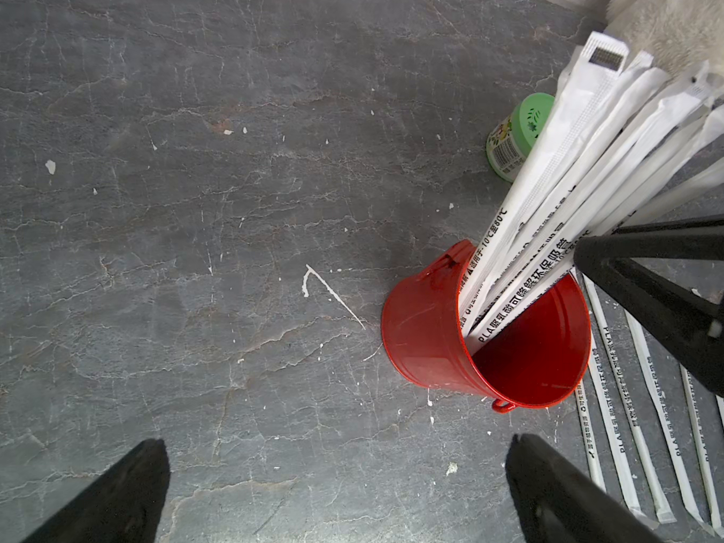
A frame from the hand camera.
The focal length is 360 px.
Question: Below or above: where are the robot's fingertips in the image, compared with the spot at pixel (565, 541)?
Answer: above

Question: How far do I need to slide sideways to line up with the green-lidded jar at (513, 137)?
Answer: 0.163 m right

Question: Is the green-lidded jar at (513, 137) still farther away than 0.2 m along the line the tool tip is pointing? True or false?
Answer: true

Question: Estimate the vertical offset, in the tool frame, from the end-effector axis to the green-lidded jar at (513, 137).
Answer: 0.031 m up

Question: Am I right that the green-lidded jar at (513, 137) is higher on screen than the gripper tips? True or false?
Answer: true

